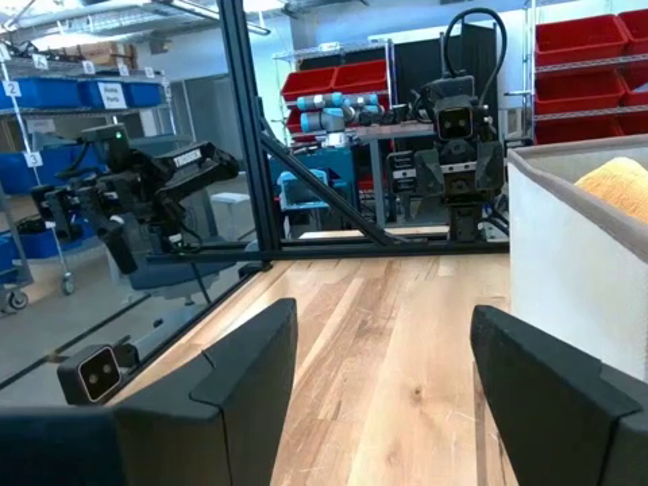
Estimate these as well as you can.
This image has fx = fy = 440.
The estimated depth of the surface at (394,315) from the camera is 0.55 metres.
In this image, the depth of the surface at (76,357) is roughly 0.44 metres.
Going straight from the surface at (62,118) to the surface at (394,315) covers 4.02 metres.
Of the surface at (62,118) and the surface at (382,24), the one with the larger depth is the surface at (382,24).
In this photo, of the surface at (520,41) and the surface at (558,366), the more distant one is the surface at (520,41).
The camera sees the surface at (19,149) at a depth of 3.54 metres.
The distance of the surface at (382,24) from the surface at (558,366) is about 5.26 metres.
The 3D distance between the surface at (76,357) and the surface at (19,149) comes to 3.85 metres.
